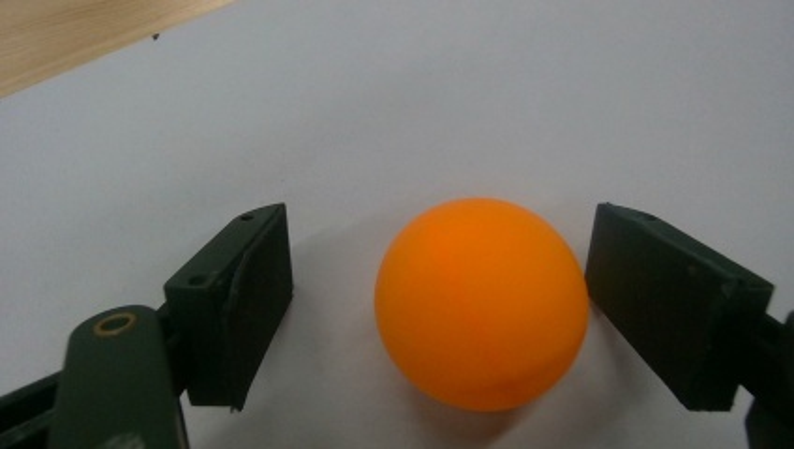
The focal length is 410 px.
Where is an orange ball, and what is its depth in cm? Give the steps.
Pixel: (482, 305)
Edge pixels: (385, 256), (577, 352)
Apparent size = √((577 - 385)² + (352 - 256)²) = 215 px
True size ≈ 3.9 cm
Depth = focal length × true size / apparent size = 410 × 3.9 / 215 = 7.4 cm
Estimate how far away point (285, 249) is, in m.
0.09
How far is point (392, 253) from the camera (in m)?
0.08
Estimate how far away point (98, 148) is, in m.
0.13
